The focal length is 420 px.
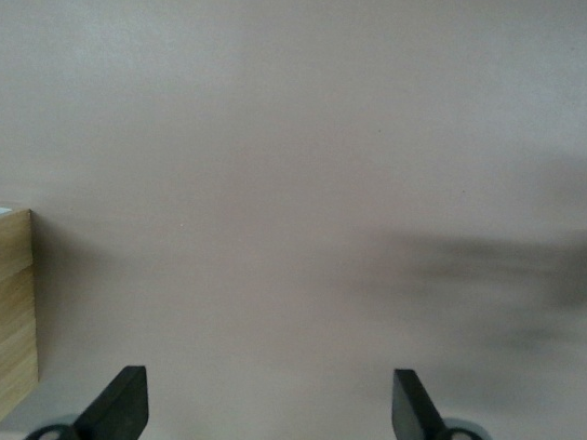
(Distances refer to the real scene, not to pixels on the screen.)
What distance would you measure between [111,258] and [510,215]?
524mm

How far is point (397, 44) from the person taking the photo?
1.587 ft

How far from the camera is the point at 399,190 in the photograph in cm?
52.6

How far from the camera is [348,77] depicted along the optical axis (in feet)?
1.619

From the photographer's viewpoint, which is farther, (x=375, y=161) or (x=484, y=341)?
(x=484, y=341)

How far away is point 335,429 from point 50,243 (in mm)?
479

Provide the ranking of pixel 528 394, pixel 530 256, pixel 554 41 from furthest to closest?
pixel 528 394
pixel 530 256
pixel 554 41

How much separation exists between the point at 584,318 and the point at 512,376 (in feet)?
0.414

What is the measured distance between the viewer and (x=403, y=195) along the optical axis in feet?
1.731

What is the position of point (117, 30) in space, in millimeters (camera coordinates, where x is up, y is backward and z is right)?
(220, -489, -205)

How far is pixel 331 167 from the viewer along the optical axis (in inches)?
20.51

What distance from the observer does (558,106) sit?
49.6 cm

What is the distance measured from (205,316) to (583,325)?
521 mm

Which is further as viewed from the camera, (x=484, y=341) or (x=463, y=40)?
(x=484, y=341)

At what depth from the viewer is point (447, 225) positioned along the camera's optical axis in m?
0.536

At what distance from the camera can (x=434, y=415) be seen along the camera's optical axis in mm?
116

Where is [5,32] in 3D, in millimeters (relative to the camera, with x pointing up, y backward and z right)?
(219, -494, -336)

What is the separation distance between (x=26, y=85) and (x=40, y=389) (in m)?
0.424

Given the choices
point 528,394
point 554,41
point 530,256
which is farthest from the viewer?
point 528,394

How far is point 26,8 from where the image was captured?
0.486 metres

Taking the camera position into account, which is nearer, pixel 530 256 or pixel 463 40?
pixel 463 40

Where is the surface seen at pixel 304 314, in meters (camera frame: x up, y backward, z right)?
(-0.129, -0.571, 0.015)

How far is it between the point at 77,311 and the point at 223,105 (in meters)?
0.347
